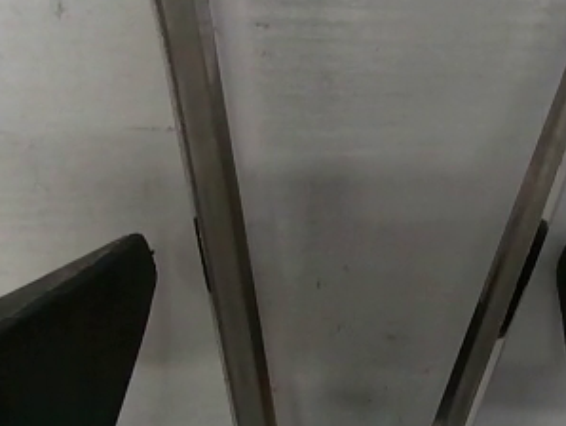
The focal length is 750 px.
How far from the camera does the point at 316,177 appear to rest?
0.151m

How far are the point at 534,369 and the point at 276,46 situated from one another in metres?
0.085

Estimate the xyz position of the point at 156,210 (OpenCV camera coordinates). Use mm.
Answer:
(-26, -1, 161)

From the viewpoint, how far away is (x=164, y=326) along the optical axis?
0.552 ft

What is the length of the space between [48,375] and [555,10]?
10.6 cm

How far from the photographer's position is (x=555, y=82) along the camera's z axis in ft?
0.446

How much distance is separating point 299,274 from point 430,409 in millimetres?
41

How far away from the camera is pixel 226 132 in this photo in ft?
0.501

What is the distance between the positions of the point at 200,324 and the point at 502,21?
0.089m

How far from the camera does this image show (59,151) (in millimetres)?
162

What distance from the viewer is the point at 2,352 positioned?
100mm

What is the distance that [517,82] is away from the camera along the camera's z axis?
137mm

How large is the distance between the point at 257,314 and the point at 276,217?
0.88 inches

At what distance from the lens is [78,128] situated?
6.27 inches

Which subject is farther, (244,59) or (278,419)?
(278,419)

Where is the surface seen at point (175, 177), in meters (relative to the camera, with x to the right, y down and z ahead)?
(-0.022, -0.007, 0.158)

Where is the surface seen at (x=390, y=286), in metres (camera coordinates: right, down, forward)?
(0.023, 0.015, 0.155)

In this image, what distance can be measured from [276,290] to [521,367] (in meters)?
0.054

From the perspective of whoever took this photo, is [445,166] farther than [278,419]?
No

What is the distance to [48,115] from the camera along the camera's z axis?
0.525 ft
